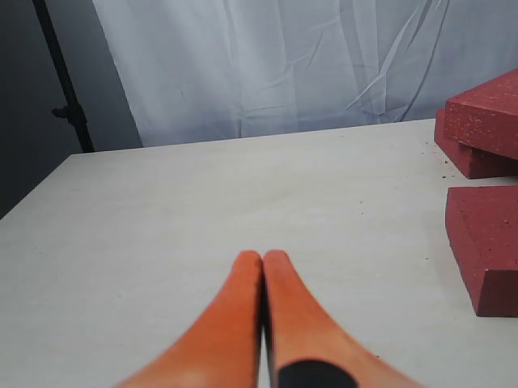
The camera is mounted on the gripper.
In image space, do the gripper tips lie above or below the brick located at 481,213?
below
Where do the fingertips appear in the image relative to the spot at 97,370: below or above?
above
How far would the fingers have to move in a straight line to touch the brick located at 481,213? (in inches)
11.9
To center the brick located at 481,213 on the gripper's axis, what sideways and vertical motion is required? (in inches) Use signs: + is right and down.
(7.6, 3.3)
